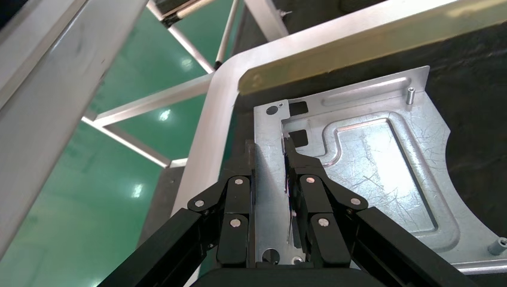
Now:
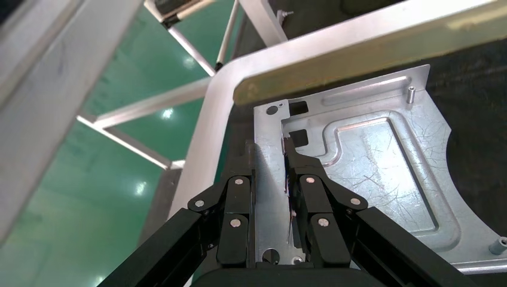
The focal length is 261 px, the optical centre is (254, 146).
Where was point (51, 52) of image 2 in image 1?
[70, 31]
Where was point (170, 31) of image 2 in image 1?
[169, 30]
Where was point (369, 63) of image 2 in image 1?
[372, 51]
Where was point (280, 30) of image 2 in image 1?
[281, 25]
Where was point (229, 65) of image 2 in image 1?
[231, 60]
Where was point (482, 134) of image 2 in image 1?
[483, 112]
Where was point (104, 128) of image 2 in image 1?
[104, 127]
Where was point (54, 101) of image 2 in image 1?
[73, 78]
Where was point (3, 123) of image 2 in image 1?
[29, 95]
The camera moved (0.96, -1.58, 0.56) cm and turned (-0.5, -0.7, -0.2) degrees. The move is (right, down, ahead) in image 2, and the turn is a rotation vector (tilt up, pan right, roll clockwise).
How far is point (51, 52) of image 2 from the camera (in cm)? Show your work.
In image 1: (70, 31)
Lens distortion: small
Corrected for the turn = (70, 31) rotated by (0.5, 0.7, 0.2) degrees = (74, 29)
Parallax in x = 74 - 51 = 23 px
Pixels from centre = 74 - 254 = -180 px
Depth = (focal length * move right - pixels from centre * move ahead) / parallax = (261 * 0.96 - (-180) * 0.56) / 23 = (250.56 - (-100.8)) / 23 = 351.36 / 23 = 15.3 cm
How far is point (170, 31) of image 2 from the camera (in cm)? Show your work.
In image 1: (169, 30)
Lens distortion: small
Corrected for the turn = (169, 30) rotated by (0.5, 0.7, 0.2) degrees = (173, 27)
Parallax in y = 27 - 31 = -4 px, too small to triangulate
Depth ~ 82.4 cm
